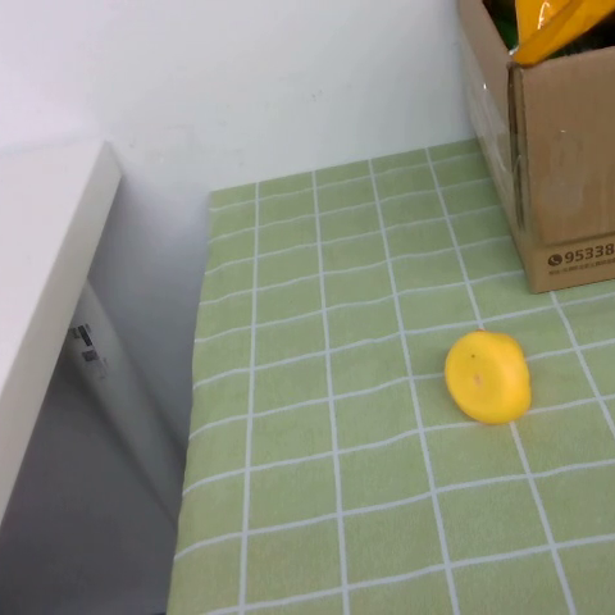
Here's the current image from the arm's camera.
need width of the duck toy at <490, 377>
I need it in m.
0.048 m
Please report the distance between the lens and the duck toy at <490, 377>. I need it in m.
0.411 m
